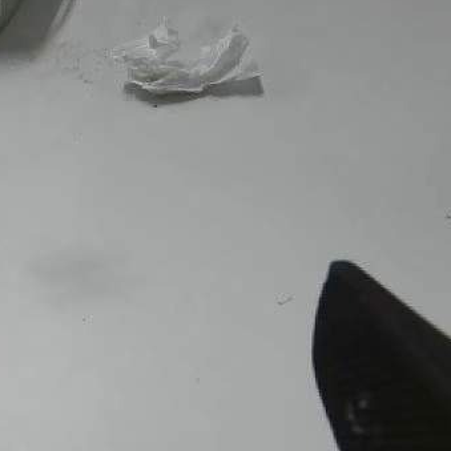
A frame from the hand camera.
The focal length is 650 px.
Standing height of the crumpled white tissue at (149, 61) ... 4 cm
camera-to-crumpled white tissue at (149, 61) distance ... 44 cm
